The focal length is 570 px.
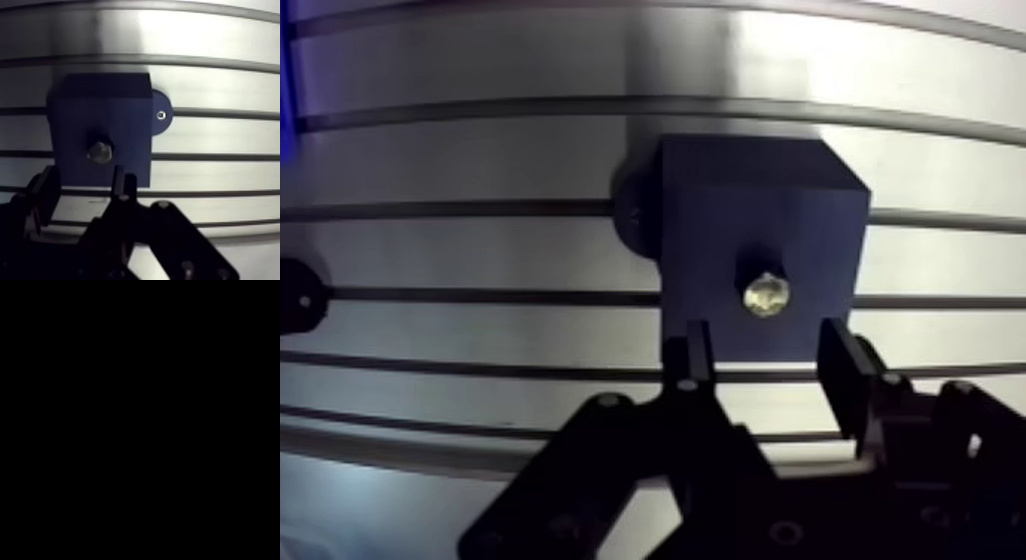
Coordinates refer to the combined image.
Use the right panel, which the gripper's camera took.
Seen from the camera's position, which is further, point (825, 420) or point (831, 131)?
point (825, 420)

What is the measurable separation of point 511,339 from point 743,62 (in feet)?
0.616

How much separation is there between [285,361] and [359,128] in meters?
0.180

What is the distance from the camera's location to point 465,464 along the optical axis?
35.2cm

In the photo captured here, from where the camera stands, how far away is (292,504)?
14.93 inches

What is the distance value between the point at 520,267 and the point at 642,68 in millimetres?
117

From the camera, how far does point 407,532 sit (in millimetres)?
384

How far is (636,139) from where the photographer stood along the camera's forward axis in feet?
0.834

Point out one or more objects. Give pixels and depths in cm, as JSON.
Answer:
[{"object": "dark blue block", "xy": [760, 246], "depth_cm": 19.8}]

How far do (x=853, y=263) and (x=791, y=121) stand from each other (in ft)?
0.269

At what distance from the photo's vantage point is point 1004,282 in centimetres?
28.5

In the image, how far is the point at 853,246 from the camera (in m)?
0.198

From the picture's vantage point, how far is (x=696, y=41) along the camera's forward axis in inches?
9.12

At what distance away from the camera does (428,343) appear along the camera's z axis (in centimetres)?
31.1

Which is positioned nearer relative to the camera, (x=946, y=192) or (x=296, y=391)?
(x=946, y=192)

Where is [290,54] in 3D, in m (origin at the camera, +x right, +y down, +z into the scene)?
(-0.182, -0.114, 0.229)

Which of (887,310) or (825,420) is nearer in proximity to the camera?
(887,310)

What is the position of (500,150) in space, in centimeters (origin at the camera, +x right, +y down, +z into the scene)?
(-7.1, -6.1, 25.7)
